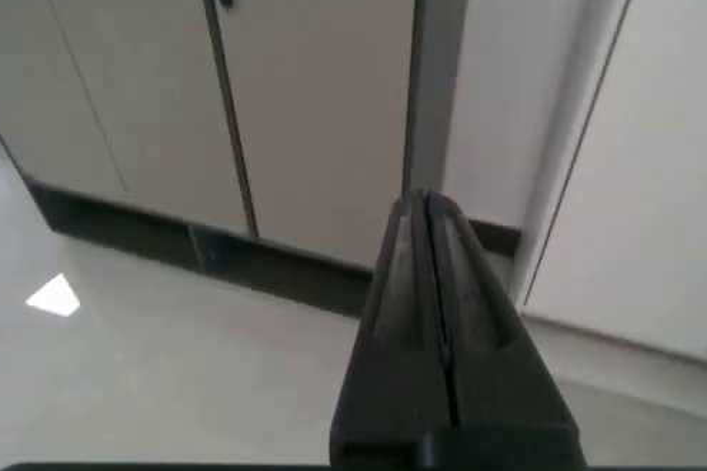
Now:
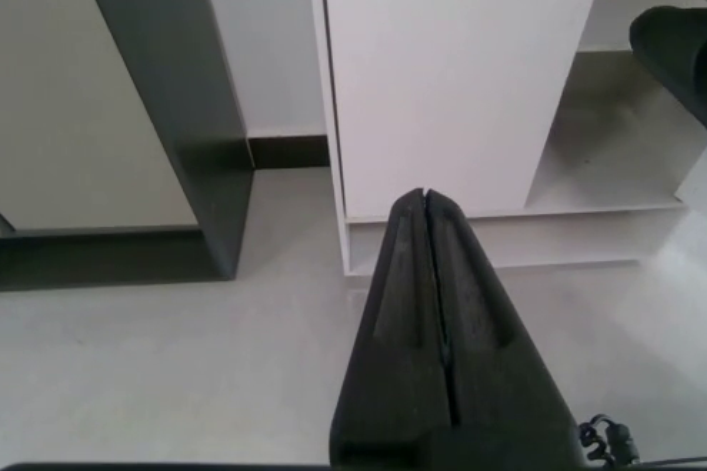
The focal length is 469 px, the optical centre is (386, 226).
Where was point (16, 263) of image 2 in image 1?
[238, 261]
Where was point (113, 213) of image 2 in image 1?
[336, 249]
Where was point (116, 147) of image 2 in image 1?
[365, 202]
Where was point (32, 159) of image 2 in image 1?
[300, 194]
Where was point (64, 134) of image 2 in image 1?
[333, 184]
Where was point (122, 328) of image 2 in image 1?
[302, 342]
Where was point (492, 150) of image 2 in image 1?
[693, 293]
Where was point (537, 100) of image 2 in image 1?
out of view
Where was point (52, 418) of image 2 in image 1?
[236, 398]
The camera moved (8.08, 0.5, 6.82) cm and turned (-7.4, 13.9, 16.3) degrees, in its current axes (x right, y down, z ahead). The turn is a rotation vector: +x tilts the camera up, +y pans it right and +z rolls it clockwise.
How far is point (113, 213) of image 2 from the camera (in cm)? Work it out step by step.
In image 1: (336, 249)
Lens distortion: small
Without the rotation = (336, 249) rotated by (7.4, -13.9, -16.3) degrees = (217, 219)
Disparity in x = 217 − 113 = 104 px
Pixels from centre = 217 − 386 = -169 px
Depth = (focal length × move right − pixels from centre × move ahead) / disparity = (469 × 8.08 − (-169) × 6.82) / 104 = (3789.52 − (-1152.58)) / 104 = 4942.1 / 104 = 47.5 cm
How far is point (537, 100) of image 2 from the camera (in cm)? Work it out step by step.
In image 1: out of view, so can't triangulate
Estimated depth ≈ 39.8 cm
